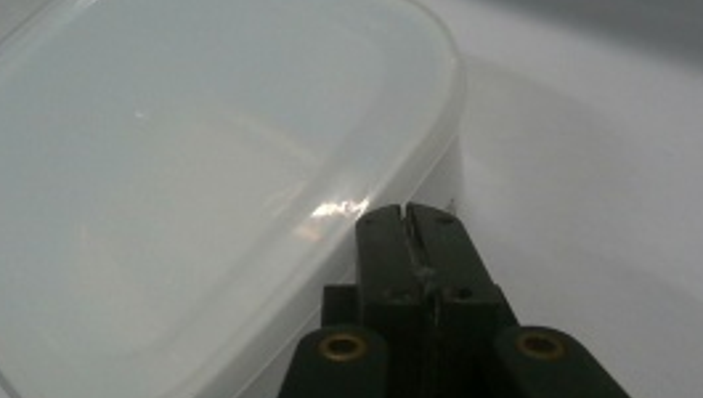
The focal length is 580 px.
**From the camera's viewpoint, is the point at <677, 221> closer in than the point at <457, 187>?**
yes

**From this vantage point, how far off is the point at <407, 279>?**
0.087 m

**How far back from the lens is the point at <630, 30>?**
0.190 m

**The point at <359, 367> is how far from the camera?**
0.069 m

